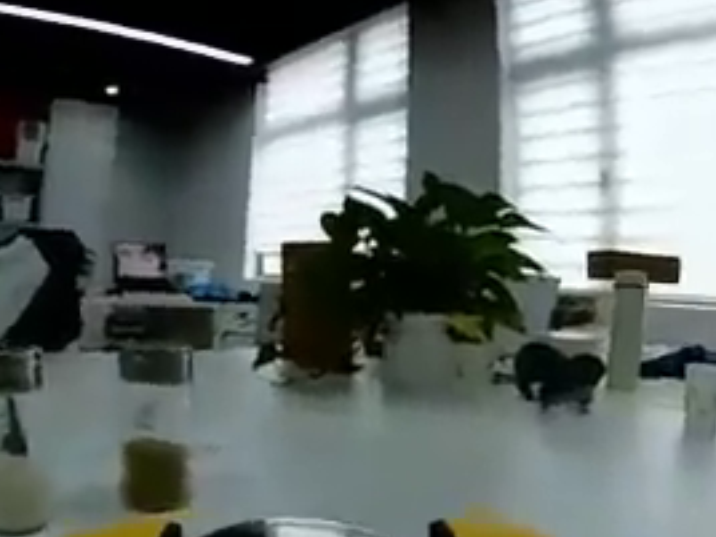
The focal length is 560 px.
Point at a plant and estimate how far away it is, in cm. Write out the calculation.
Position in the image: (439, 255)
Edge pixels: (349, 282), (518, 242)
Size in the image = √((518 - 349)² + (282 - 242)²) = 174 px
True size ≈ 30.0 cm
Distance from the camera = focal length · true size / size in the image = 560 · 30.0 / 174 = 96.6 cm
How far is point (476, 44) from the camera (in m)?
2.745
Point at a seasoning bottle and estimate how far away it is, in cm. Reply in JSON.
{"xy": [153, 370], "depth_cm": 37.6}
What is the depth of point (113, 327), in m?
4.292
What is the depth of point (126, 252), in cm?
326.4
